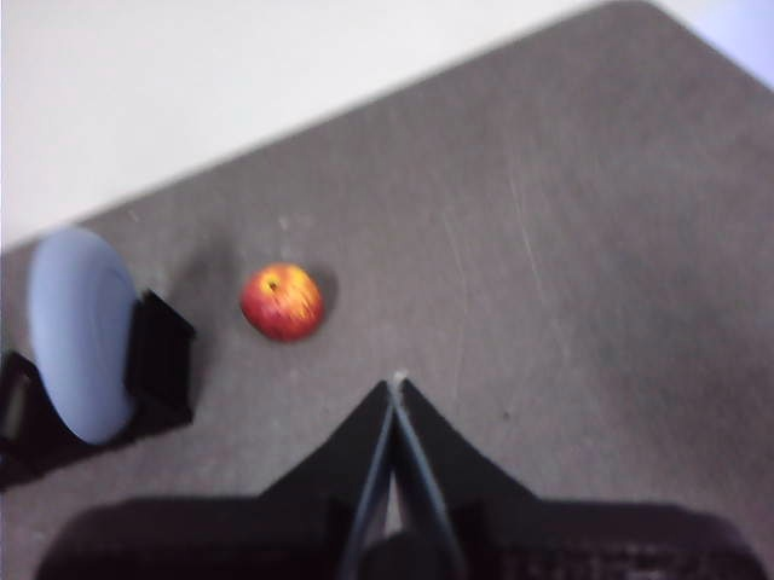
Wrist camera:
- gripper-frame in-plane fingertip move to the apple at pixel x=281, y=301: Left by 104 mm and down by 119 mm.
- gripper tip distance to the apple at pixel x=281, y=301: 379 mm.
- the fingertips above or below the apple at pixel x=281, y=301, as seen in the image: Below.
